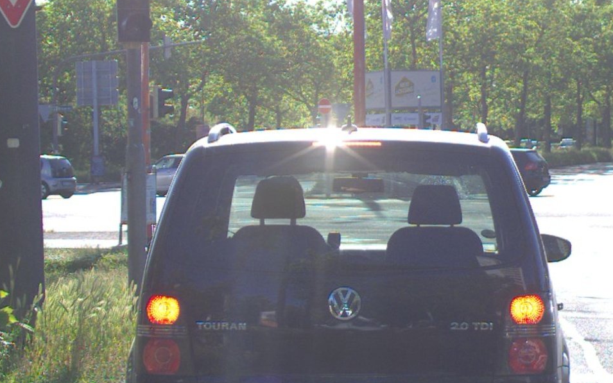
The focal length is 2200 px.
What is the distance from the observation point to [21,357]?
12242mm

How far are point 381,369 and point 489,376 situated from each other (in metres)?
0.39

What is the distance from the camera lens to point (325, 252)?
9.78 metres

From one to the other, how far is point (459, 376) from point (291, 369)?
66 centimetres

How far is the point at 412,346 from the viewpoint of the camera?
804cm

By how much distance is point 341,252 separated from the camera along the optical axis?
9777 mm

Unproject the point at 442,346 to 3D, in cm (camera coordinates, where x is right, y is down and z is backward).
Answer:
(50, 56, -806)

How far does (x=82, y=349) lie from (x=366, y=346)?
586 centimetres

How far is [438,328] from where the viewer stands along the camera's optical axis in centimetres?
796

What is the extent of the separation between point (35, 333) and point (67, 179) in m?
62.1

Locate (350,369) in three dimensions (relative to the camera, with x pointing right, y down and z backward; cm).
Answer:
(16, 64, -800)

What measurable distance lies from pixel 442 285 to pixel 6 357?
4.85 metres

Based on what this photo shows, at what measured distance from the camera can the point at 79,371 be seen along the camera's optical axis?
13.2m

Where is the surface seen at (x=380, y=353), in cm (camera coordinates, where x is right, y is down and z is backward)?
(27, 59, -802)

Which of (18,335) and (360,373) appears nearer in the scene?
(360,373)

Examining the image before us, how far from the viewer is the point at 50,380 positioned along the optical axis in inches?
509

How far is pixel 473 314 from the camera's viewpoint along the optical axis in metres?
7.95

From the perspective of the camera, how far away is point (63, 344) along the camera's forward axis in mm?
13935

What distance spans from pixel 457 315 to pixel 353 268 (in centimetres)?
201
